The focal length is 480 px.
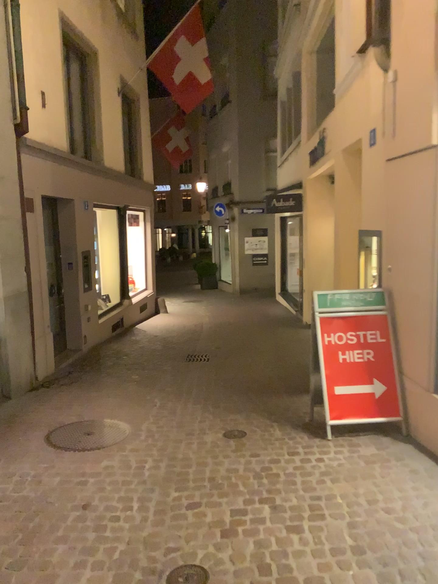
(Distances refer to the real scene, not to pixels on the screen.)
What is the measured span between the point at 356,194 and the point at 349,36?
57.9 inches

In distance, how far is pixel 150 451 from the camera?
3.77 m

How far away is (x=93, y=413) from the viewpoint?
4641 millimetres

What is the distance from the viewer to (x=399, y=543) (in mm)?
2430

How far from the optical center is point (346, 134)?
473cm

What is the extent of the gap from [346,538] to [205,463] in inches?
50.3

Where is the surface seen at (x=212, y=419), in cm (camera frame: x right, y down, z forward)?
(-5, 124, 447)

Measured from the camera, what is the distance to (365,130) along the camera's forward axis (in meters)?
4.39

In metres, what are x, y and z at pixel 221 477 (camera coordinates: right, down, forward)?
(0.02, 1.30, 3.30)

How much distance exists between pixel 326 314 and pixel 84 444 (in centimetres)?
224

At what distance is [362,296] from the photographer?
4164 mm

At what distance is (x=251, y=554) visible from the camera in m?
2.45

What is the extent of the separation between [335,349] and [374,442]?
774mm

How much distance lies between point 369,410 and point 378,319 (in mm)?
747

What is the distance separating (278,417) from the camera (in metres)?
4.44

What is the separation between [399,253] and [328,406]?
53.0 inches

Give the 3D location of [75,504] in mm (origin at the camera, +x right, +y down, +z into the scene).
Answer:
(-882, 1350, 2986)

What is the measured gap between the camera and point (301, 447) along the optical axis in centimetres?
374

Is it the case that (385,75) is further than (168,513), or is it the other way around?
(385,75)
